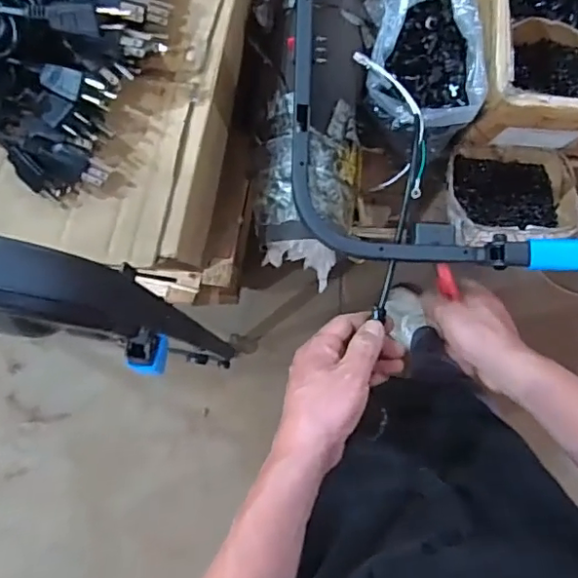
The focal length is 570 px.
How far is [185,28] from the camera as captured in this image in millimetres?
503

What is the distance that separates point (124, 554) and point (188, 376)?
16.76 inches

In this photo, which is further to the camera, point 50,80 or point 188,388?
point 188,388

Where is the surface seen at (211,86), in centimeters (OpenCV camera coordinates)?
(-6.6, -18.1, 49.6)

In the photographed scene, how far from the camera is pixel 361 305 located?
142.7 cm

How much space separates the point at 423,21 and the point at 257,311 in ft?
3.016

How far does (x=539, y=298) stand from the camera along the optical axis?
1503mm

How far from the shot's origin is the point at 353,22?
56.7cm

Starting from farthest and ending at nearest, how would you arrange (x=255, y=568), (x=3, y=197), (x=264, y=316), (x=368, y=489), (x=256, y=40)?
(x=264, y=316) → (x=368, y=489) → (x=256, y=40) → (x=3, y=197) → (x=255, y=568)

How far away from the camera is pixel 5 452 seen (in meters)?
1.453

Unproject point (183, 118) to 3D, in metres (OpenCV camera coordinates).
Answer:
(-0.089, -0.153, 0.501)

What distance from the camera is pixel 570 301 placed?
4.757ft

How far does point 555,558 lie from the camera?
42.6 centimetres

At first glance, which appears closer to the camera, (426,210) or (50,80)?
(50,80)

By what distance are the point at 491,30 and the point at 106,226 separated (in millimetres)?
449

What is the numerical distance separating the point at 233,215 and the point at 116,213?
23.6 centimetres

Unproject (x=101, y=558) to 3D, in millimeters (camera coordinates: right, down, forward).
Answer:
(-412, 607, 1478)

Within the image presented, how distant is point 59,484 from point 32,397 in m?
0.214

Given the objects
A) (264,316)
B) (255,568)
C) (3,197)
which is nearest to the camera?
(255,568)

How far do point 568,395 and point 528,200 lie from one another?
0.325m

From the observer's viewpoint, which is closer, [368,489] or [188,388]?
[368,489]

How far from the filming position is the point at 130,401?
4.911 ft

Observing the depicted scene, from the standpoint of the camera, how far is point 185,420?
56.80 inches
